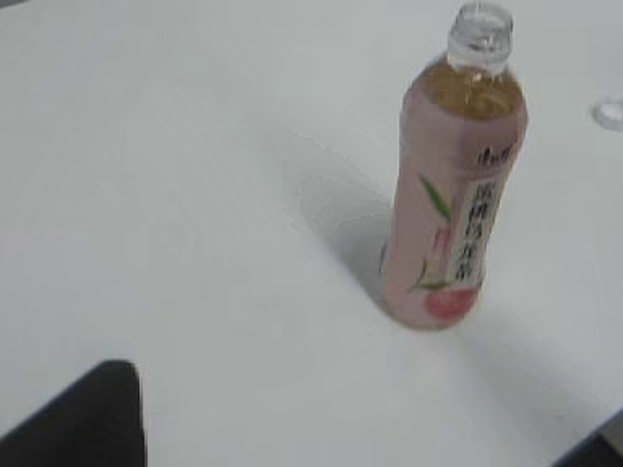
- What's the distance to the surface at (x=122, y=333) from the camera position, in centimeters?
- About 48.0 cm.
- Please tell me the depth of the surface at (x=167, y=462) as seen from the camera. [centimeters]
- Somewhere near 43.0 cm.
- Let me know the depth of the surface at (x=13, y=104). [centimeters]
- Roughly 60.5 cm.
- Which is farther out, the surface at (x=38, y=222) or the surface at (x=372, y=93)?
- The surface at (x=372, y=93) sits farther back.
